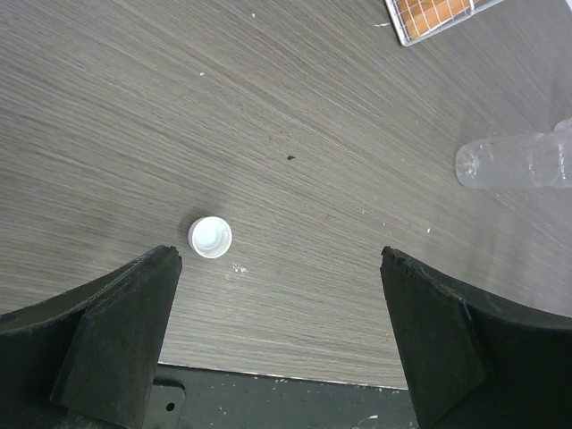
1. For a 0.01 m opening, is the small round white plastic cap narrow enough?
no
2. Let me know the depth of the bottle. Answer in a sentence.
From the lens, the bottle is about 0.374 m away.
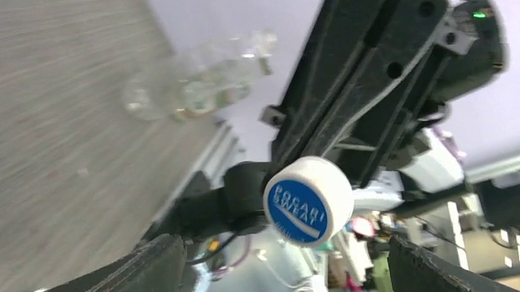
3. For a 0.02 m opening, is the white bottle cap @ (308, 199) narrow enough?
no
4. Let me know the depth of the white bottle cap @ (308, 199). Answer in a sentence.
From the lens, the white bottle cap @ (308, 199) is about 0.120 m away.
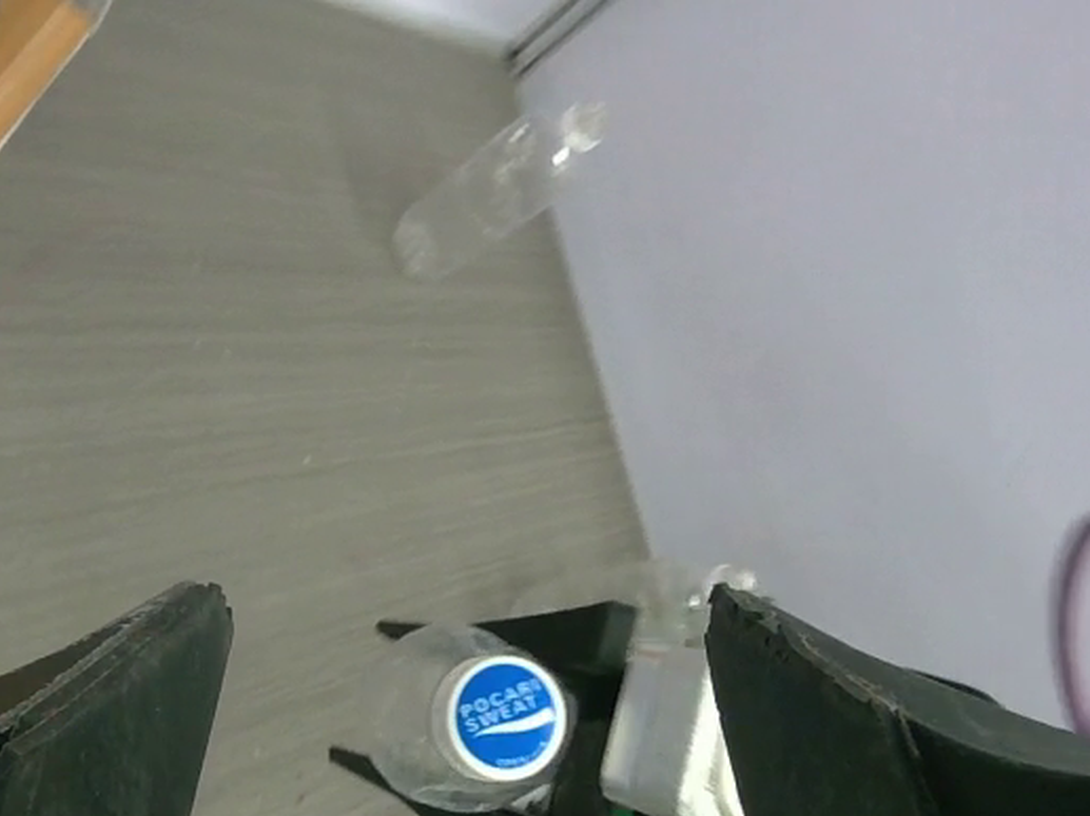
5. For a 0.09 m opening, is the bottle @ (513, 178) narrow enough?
yes
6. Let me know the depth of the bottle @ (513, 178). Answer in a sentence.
From the lens, the bottle @ (513, 178) is about 0.610 m away.
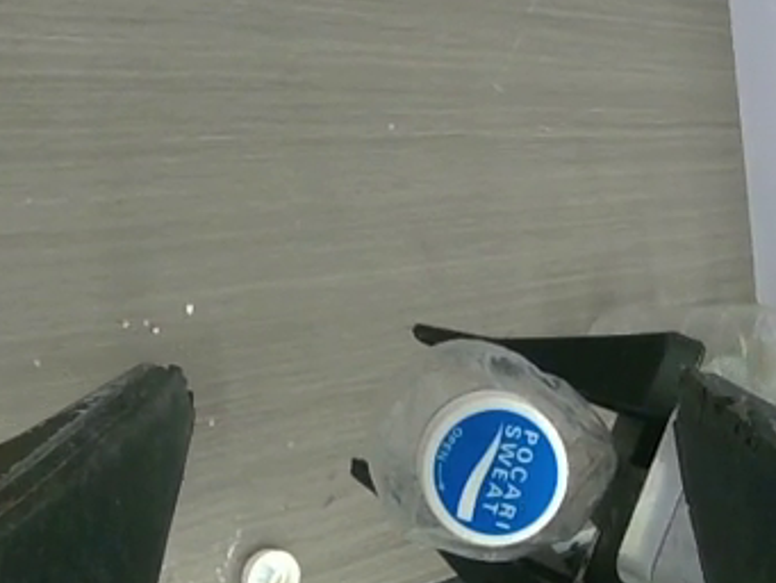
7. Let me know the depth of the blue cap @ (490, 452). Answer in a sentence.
From the lens, the blue cap @ (490, 452) is about 0.176 m away.
